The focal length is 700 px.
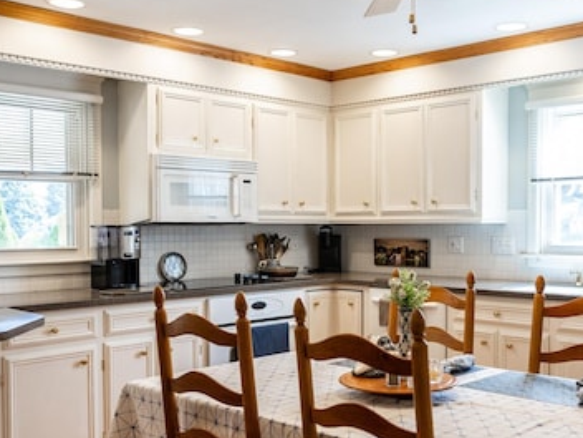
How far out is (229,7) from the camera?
3.70 meters

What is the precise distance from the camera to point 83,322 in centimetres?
365

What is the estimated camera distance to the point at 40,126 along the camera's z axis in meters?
4.14

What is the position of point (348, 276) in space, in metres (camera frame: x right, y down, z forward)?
(0.44, 0.44, 5.32)

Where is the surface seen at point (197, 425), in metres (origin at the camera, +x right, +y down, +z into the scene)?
(-0.28, 0.62, 2.10)

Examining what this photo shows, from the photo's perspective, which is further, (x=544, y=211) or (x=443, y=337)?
(x=544, y=211)

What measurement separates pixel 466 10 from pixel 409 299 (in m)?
2.16

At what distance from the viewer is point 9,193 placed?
159 inches

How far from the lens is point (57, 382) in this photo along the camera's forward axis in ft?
11.7

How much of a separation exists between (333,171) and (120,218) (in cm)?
169

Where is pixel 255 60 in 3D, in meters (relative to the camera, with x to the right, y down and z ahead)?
(-0.24, -1.06, 4.79)

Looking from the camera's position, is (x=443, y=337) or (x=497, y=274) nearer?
(x=443, y=337)

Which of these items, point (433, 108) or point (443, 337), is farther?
point (433, 108)

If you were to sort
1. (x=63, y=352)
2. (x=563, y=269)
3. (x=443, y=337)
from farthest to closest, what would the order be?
1. (x=563, y=269)
2. (x=63, y=352)
3. (x=443, y=337)

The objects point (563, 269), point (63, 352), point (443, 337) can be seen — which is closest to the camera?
point (443, 337)

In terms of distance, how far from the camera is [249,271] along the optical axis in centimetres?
514

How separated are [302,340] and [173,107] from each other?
9.66ft

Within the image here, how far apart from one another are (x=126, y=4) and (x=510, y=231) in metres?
2.78

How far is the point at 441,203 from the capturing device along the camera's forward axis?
184 inches

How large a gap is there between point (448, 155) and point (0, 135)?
107 inches

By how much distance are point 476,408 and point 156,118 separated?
2.90 m

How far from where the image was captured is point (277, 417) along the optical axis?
1878 mm

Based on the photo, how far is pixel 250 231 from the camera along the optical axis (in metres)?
5.16
